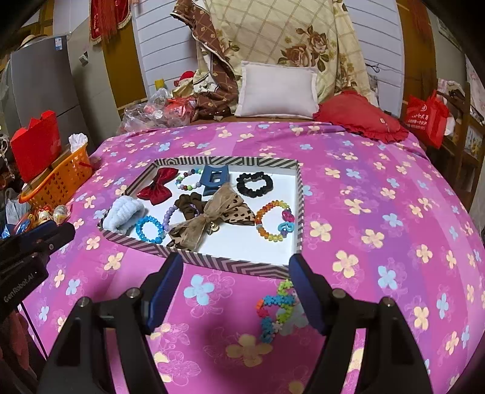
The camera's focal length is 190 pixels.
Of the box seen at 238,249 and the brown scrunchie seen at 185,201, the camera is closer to the box.
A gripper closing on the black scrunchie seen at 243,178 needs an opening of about 6.5cm.
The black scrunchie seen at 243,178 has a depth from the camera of 34.1cm.
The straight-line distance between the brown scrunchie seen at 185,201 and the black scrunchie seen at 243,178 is 11.5cm.
